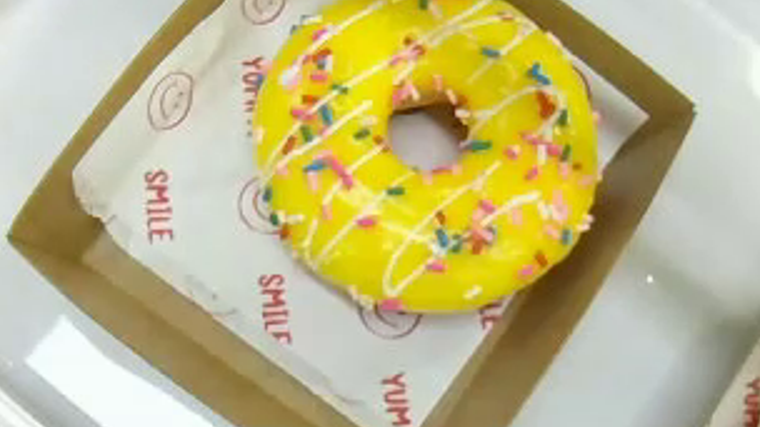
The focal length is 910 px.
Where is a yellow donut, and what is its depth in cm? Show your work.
Position in the image: (453, 238)
Opposite edges: (262, 173), (594, 117)
Size in pixels = √((594 - 262)² + (173 - 117)²) = 337 px
Physical size ≈ 9.1 cm
Distance = focal length × physical size / size in pixels = 910 × 9.1 / 337 = 24.6 cm
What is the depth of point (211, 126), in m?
0.247
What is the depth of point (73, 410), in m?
0.234
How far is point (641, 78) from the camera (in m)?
0.245
